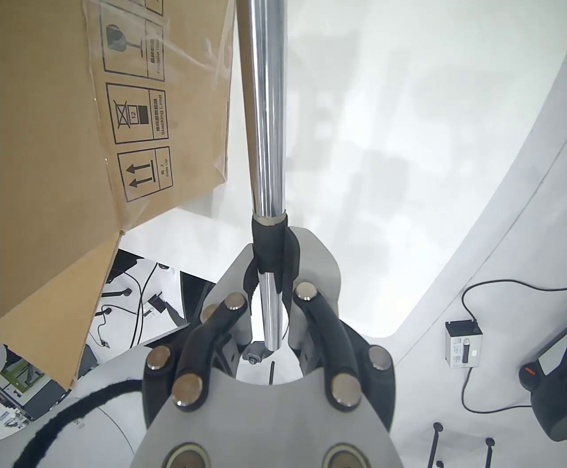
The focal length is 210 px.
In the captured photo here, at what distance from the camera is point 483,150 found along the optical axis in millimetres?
185

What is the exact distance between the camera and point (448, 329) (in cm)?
87.4

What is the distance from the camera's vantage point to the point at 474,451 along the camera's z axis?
1.152 metres

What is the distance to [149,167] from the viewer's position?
15.7 cm

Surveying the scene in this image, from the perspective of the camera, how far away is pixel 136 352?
50.0 centimetres

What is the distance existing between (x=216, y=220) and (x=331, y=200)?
17.3 cm

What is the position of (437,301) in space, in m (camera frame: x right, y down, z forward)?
(0.718, 0.266, 0.877)

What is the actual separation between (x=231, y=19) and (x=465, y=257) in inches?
39.96

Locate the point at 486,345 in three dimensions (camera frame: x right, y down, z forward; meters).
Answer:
(0.976, 0.472, 0.879)

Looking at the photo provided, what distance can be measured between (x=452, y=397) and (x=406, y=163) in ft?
4.878

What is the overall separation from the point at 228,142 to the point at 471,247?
0.954m

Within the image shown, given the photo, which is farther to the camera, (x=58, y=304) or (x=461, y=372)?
(x=461, y=372)

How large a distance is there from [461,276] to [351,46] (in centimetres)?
98.0

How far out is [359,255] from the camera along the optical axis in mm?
277

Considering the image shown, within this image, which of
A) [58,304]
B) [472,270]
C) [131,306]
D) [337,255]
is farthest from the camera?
[131,306]

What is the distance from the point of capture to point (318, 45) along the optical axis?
7.48 inches

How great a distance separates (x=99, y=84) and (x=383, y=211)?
0.877 feet

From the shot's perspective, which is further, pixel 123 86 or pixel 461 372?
pixel 461 372

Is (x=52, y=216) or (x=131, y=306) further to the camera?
(x=131, y=306)

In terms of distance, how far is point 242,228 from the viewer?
31.9cm

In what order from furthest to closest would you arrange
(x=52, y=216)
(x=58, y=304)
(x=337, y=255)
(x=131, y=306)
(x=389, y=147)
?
(x=131, y=306) > (x=337, y=255) > (x=389, y=147) > (x=58, y=304) > (x=52, y=216)

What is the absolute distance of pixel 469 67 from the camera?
0.161 meters

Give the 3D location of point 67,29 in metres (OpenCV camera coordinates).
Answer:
(-0.093, -0.097, 0.083)
